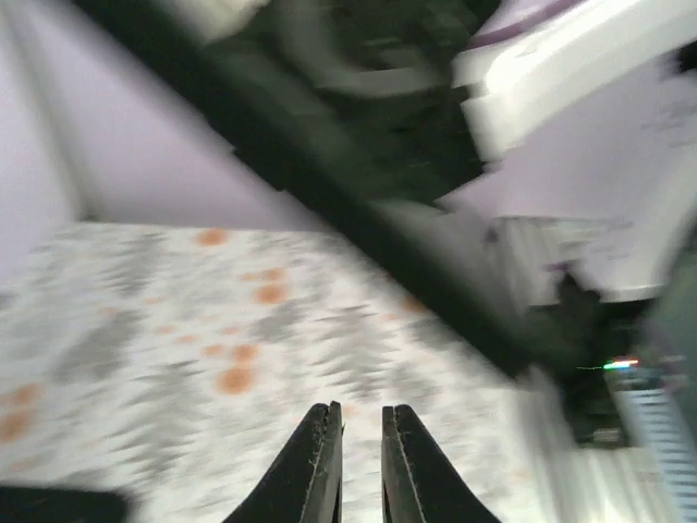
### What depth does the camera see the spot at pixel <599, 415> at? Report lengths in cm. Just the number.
49.2

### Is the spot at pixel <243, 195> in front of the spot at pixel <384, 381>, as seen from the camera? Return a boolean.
false

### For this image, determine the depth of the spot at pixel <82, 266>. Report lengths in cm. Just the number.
71.0

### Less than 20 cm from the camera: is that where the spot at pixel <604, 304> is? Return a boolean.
false

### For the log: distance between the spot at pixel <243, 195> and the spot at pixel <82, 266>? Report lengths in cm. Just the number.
27.0

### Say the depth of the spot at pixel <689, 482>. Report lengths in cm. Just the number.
45.2

